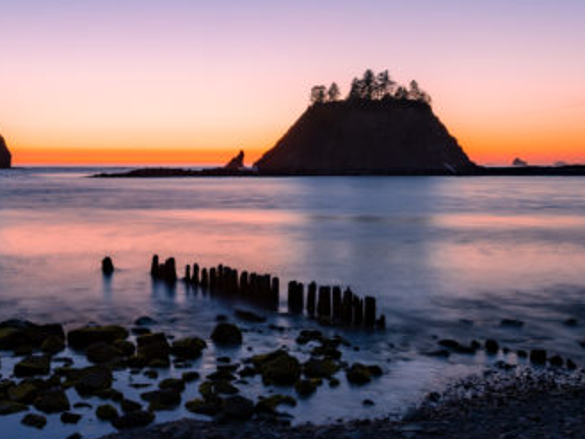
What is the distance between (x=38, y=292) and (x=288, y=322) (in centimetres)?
860

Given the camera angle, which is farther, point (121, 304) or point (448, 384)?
point (121, 304)

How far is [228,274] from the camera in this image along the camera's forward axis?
1957 cm

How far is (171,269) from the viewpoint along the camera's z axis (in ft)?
70.8

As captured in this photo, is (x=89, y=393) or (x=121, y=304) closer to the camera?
(x=89, y=393)

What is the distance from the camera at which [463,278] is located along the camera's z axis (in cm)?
2506

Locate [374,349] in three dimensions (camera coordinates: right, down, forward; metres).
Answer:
(1.50, 2.47, 13.89)

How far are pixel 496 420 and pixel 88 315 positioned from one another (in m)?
10.8

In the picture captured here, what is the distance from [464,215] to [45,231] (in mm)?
31986

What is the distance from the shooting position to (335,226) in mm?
46046

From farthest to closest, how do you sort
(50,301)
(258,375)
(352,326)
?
1. (50,301)
2. (352,326)
3. (258,375)

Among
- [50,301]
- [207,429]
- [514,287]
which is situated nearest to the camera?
[207,429]

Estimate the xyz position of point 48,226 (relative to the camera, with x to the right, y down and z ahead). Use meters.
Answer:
(-15.54, 0.47, 43.49)

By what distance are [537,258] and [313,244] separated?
10414 millimetres

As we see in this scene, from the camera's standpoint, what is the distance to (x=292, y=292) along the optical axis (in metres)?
17.7

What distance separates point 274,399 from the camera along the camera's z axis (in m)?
9.71

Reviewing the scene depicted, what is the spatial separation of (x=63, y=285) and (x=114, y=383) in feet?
39.3

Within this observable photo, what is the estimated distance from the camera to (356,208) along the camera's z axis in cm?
6403

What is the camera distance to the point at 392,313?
18.3 metres

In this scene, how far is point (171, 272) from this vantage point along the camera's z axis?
2158cm

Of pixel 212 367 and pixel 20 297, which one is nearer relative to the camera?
pixel 212 367

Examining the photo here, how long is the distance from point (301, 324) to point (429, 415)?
21.6 feet

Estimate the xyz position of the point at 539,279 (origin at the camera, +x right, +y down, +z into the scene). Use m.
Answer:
(8.00, 1.99, 24.85)
